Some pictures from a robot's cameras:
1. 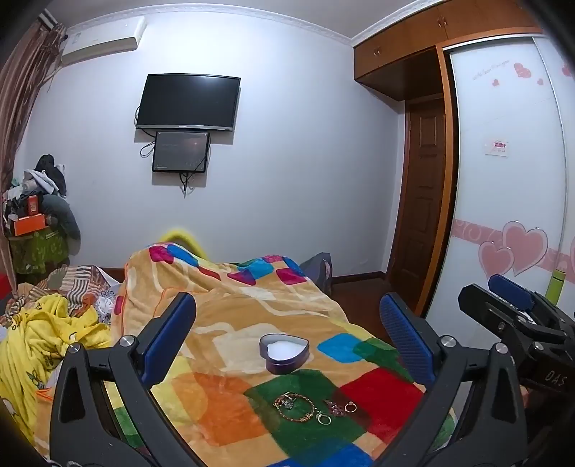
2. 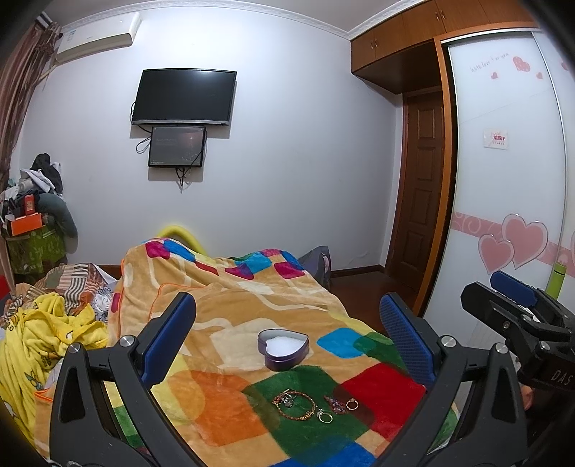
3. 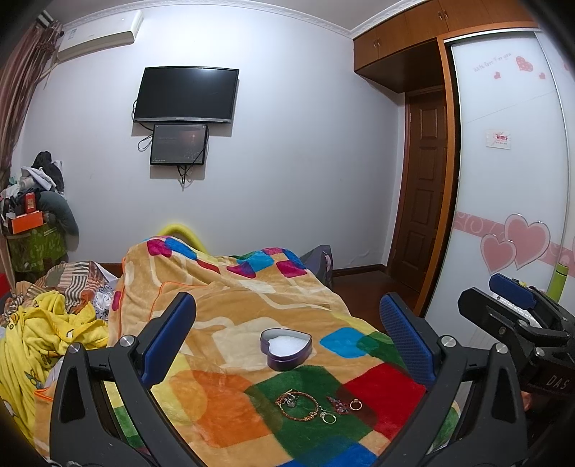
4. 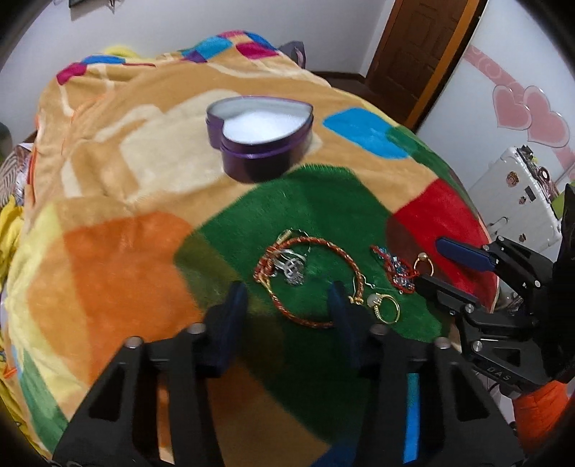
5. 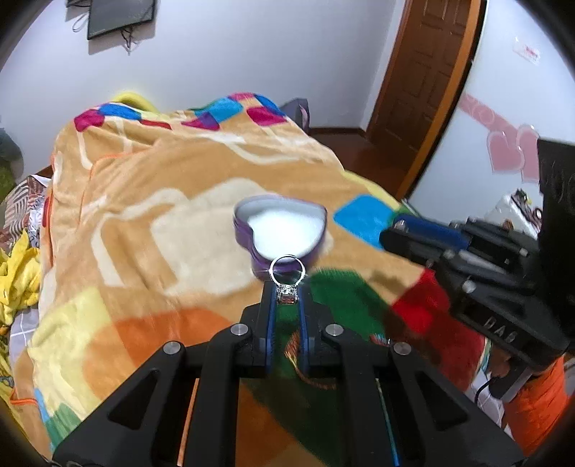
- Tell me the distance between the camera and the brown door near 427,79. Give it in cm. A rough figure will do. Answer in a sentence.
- Along the camera's viewing axis, the brown door near 427,79 is 118 cm out.
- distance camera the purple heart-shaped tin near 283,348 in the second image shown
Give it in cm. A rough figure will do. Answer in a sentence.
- The depth of the purple heart-shaped tin near 283,348 in the second image shown is 38 cm.
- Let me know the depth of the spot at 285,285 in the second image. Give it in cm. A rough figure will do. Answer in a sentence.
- From where the picture was taken, the spot at 285,285 in the second image is about 88 cm away.
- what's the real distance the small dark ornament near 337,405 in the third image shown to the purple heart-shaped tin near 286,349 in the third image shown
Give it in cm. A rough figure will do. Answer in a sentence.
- As the crow flies, the small dark ornament near 337,405 in the third image shown to the purple heart-shaped tin near 286,349 in the third image shown is 15 cm.
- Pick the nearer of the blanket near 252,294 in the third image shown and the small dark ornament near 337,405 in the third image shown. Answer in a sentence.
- In the comparison between the blanket near 252,294 in the third image shown and the small dark ornament near 337,405 in the third image shown, the closer to the camera is the small dark ornament.
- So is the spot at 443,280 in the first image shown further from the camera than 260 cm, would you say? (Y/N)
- N
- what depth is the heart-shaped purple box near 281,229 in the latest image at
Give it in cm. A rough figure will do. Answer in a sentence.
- Along the camera's viewing axis, the heart-shaped purple box near 281,229 in the latest image is 23 cm out.
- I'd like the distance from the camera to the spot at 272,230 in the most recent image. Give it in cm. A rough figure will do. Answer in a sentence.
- Judging by eye, the spot at 272,230 in the most recent image is 23 cm from the camera.
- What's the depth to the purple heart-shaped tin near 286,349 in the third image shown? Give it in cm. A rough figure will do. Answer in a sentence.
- The z-distance from the camera to the purple heart-shaped tin near 286,349 in the third image shown is 37 cm.
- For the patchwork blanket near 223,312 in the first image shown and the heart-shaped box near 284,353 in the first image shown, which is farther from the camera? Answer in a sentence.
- Of the patchwork blanket near 223,312 in the first image shown and the heart-shaped box near 284,353 in the first image shown, the camera is farther from the patchwork blanket.
